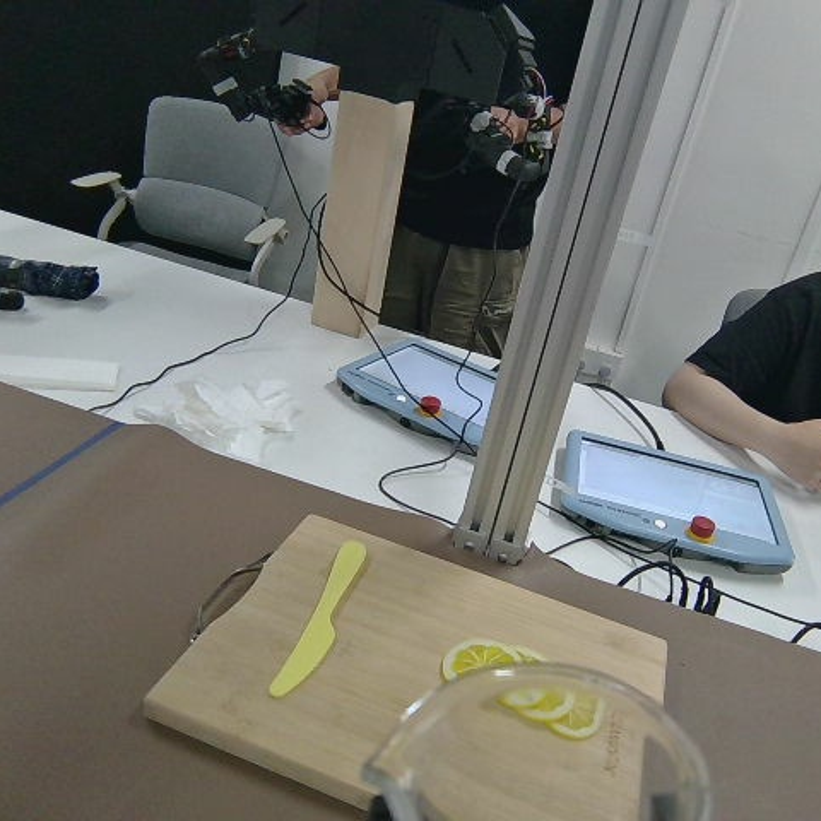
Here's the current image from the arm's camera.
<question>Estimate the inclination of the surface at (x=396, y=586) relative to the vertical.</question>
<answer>89 degrees.</answer>
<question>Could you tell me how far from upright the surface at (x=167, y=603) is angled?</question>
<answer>90 degrees.</answer>
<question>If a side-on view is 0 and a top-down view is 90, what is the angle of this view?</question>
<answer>26 degrees.</answer>
